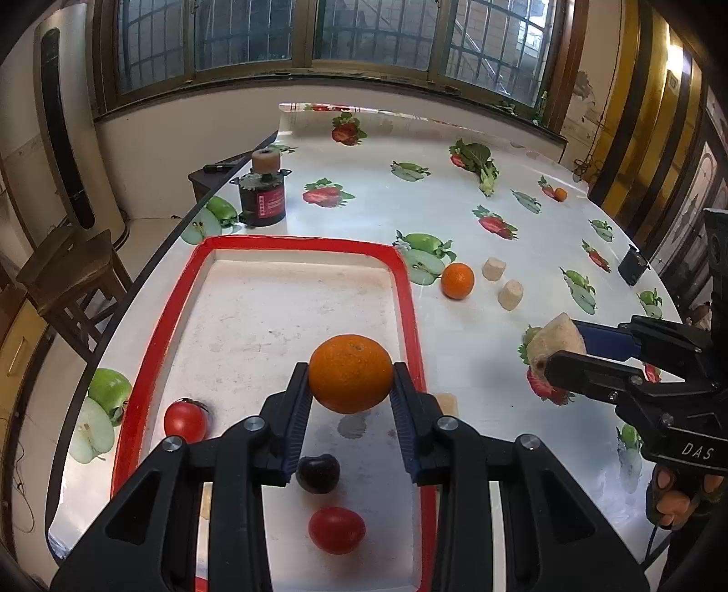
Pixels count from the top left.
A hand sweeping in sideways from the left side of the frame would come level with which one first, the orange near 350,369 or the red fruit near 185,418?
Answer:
The red fruit
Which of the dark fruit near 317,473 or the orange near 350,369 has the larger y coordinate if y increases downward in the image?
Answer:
The dark fruit
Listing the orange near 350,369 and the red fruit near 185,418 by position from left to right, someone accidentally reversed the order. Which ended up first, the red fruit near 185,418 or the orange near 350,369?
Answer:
The orange
